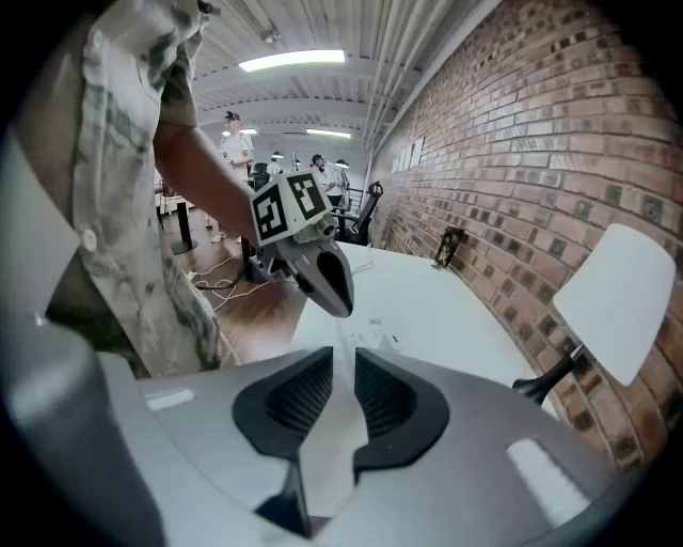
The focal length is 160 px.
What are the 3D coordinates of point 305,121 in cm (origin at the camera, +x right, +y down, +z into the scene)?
(-115.0, -452.4, 385.3)

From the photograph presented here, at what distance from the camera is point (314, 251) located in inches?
7.99

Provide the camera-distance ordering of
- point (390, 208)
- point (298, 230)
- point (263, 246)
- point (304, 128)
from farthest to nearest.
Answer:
point (304, 128) > point (390, 208) > point (263, 246) > point (298, 230)

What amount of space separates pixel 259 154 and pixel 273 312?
5791 mm

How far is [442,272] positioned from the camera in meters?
0.637

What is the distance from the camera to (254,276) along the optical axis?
1548 millimetres

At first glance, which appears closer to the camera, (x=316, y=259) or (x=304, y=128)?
(x=316, y=259)

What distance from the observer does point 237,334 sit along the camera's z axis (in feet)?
3.200

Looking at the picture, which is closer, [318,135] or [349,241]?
[349,241]

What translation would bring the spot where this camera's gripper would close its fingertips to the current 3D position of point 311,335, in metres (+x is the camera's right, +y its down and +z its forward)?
(-0.052, 0.070, 0.173)

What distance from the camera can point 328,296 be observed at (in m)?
0.193

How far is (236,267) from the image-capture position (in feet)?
5.439

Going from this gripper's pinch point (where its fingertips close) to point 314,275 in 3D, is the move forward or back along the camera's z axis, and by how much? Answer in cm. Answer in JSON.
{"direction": "forward", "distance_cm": 8.4}

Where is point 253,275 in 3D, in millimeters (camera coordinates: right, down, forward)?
(-933, 65, 1549)

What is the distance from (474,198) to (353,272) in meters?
0.648

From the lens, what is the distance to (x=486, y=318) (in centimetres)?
39.4

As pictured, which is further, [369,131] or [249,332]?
[369,131]

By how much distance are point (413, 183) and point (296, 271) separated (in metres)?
1.563

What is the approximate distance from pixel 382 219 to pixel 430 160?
1.391 m

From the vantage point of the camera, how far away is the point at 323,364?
9.9 cm

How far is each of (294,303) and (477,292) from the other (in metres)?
1.295

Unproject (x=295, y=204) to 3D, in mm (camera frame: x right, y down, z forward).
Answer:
(-51, -67, 159)

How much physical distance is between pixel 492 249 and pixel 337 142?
17.848 feet

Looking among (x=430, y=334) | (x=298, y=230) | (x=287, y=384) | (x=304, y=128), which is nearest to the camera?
(x=287, y=384)

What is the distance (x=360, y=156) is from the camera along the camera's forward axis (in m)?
4.455

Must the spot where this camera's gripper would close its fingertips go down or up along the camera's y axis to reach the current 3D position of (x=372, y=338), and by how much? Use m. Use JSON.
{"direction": "down", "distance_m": 0.082}

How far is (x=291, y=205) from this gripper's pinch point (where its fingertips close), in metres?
0.136
